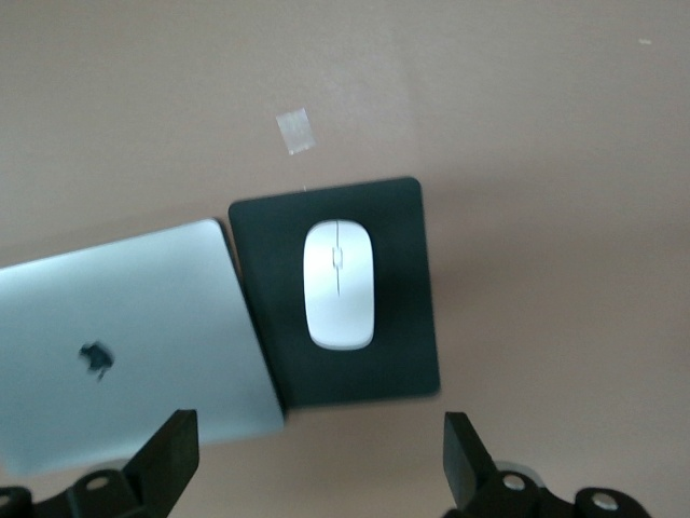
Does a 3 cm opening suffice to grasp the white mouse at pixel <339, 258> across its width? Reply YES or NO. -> NO
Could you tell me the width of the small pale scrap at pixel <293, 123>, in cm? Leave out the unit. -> 2.2
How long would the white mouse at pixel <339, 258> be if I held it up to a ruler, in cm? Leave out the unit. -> 11.3
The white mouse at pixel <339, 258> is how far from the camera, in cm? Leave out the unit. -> 34.4
